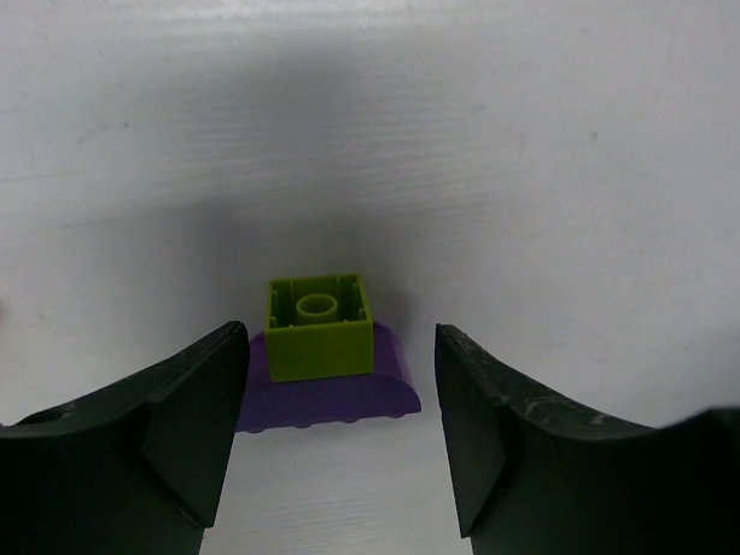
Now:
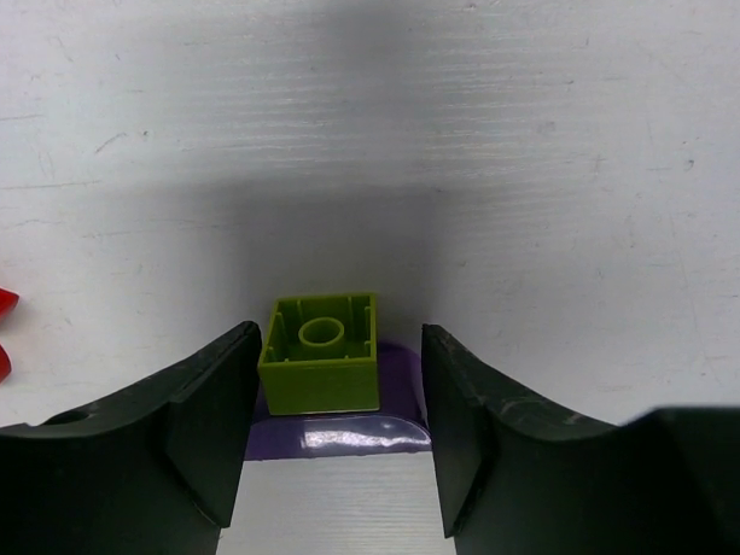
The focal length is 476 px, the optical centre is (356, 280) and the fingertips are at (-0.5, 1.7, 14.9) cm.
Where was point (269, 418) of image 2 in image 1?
[270, 385]
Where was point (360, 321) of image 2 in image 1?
[348, 297]
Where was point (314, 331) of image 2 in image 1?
[309, 304]
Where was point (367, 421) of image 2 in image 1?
[362, 382]
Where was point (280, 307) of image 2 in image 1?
[274, 286]
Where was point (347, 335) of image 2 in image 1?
[339, 308]
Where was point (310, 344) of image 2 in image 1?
[308, 314]
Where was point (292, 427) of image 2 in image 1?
[291, 393]
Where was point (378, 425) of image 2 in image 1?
[372, 386]
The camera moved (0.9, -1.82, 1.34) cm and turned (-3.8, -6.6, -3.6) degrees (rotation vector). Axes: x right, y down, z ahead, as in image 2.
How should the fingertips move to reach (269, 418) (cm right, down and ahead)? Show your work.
In image 1: (270, 385)
Lens distortion: small
With the camera's turn undone = (270, 385) rotated by (3.8, 6.6, 3.6) degrees = (321, 347)
Shift in y = 347 − 418 = -71 px
Pixels from centre = 347 − 280 = 67 px
Depth = (focal length × move down − pixels from centre × move ahead) ÷ shift = (476 × (-1.82) − 67 × 1.34) ÷ (-71) = (-866.32 − 89.78) ÷ (-71) = -956.1 ÷ (-71) = 13.5 cm
Right of the camera = (x − centre x) × depth ÷ focal length = (269 − 356) × 13.5 ÷ 476 = -2.5 cm
Down from the camera = (y − centre y) × depth ÷ focal length = (418 − 280) × 13.5 ÷ 476 = 3.9 cm
Offset = (right, down, depth) − fingertips = (-2.5, 3.9, 13.5) − (-0.5, 1.7, 14.9) = (-2.0, 2.2, -1.4) cm
If I closed now, would that point be between the fingertips? maybe
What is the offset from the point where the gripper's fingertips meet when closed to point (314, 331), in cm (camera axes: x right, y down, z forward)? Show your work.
In image 1: (309, 304)
Lens distortion: small
With the camera's turn undone = (309, 304) rotated by (3.8, 6.6, 3.6) degrees = (364, 271)
Shift in y = 271 − 331 = -60 px
Pixels from centre = 271 − 280 = -9 px
Depth = (focal length × move down − pixels from centre × move ahead) ÷ shift = (476 × (-1.82) − (-9) × 1.34) ÷ (-60) = (-866.32 − (-12.06)) ÷ (-60) = -854.26 ÷ (-60) = 14.2 cm
Right of the camera = (x − centre x) × depth ÷ focal length = (314 − 356) × 14.2 ÷ 476 = -1.3 cm
Down from the camera = (y − centre y) × depth ÷ focal length = (331 − 280) × 14.2 ÷ 476 = 1.5 cm
Offset = (right, down, depth) − fingertips = (-1.3, 1.5, 14.2) − (-0.5, 1.7, 14.9) = (-0.8, -0.2, -0.7) cm
If I closed now, would that point be between the fingertips? yes
